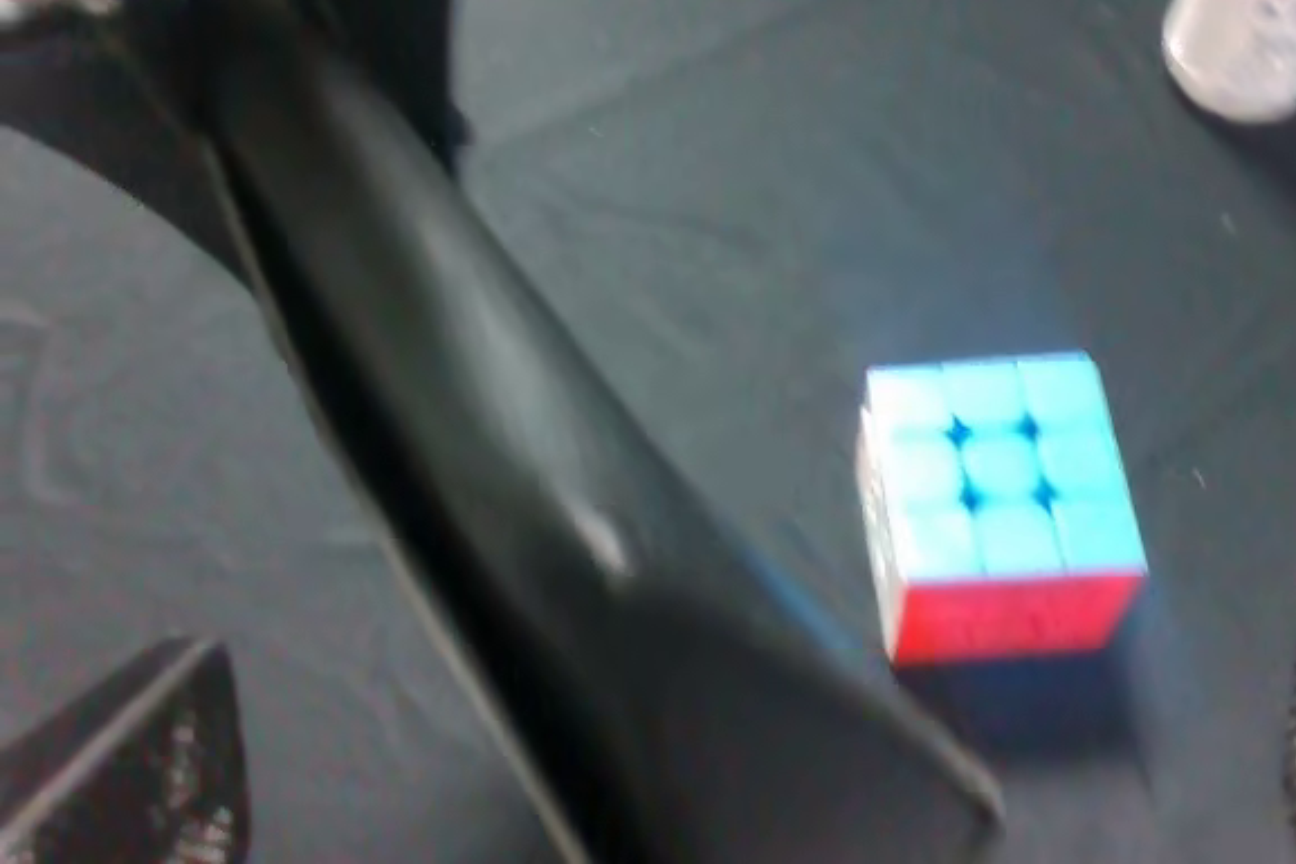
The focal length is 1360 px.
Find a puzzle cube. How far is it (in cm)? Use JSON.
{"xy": [1005, 544], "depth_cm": 30.6}
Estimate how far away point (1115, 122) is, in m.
0.428
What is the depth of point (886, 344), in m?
0.390
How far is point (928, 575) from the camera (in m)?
0.303
